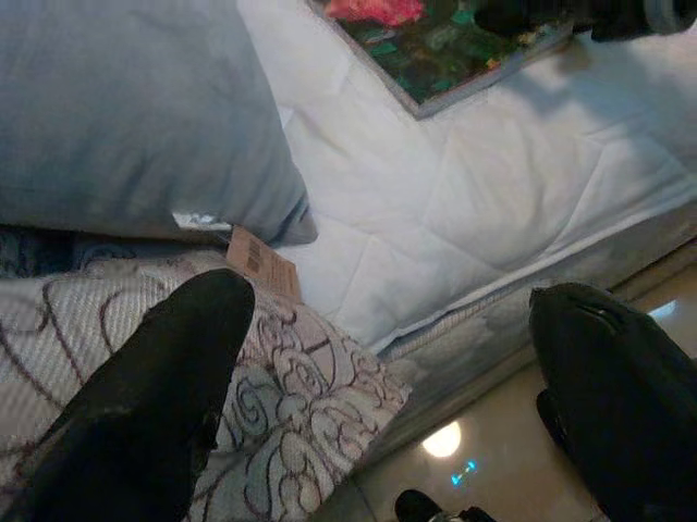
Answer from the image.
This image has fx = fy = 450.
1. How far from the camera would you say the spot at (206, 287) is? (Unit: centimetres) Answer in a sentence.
Relative to the camera, the spot at (206, 287) sits at a depth of 8.9 centimetres.
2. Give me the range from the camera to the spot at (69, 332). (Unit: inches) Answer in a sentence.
The range from the camera to the spot at (69, 332) is 4.2 inches.
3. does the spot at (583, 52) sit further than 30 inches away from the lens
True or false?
false
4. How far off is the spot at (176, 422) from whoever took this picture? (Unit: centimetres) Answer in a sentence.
The spot at (176, 422) lies at roughly 6.8 centimetres from the camera.
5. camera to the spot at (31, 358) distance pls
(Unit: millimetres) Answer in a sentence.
Along the camera's viewing axis, the spot at (31, 358) is 98 millimetres out.
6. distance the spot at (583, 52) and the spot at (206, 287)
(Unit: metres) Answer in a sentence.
The spot at (583, 52) and the spot at (206, 287) sit about 0.390 metres from each other.
